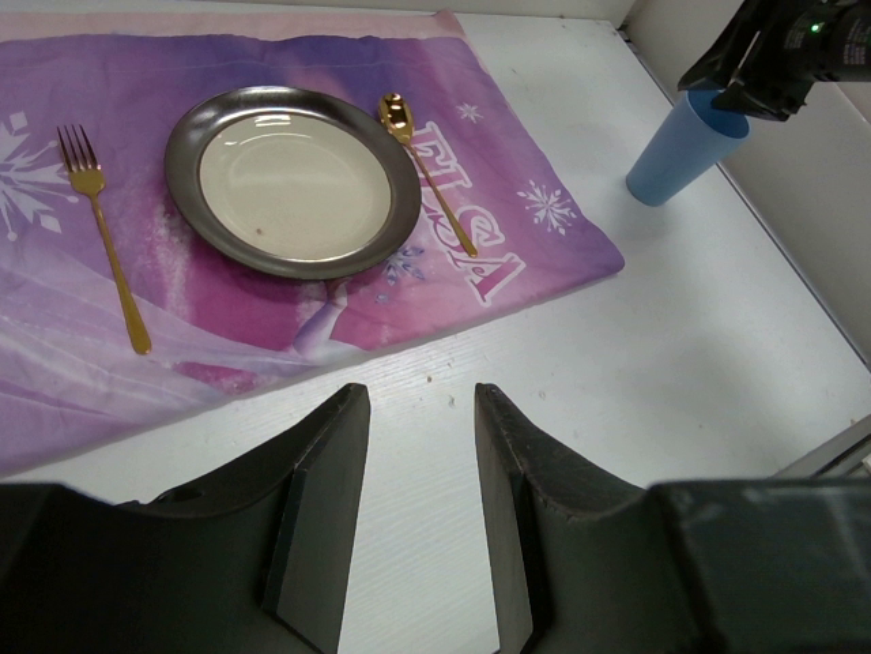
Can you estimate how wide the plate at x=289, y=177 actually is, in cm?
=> Maybe 21.8 cm.
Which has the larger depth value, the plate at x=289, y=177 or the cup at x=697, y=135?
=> The cup, it's more distant.
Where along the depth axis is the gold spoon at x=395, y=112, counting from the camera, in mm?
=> Its depth is about 567 mm.
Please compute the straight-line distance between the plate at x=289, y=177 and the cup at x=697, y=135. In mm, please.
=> About 431 mm, straight-line.
